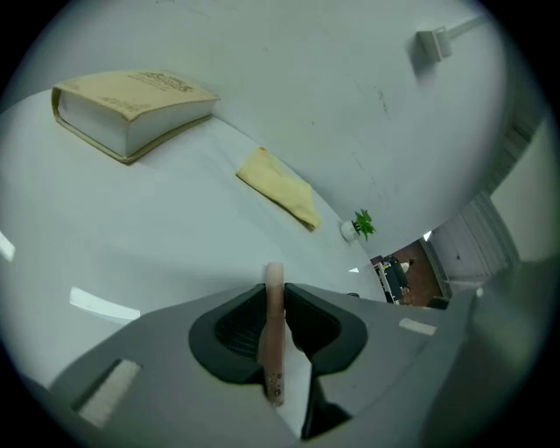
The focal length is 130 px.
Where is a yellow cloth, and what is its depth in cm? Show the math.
Pixel: (259, 170)
Edges: (247, 159), (319, 217)
Size in pixels = sqrt((319 - 247)^2 + (217 - 159)^2) = 92 px
Physical size ≈ 16.7 cm
Depth = focal length * physical size / size in pixels = 130 * 16.7 / 92 = 23.6 cm
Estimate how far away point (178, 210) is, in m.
0.101
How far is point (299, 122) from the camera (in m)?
0.267
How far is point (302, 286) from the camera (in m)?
0.103
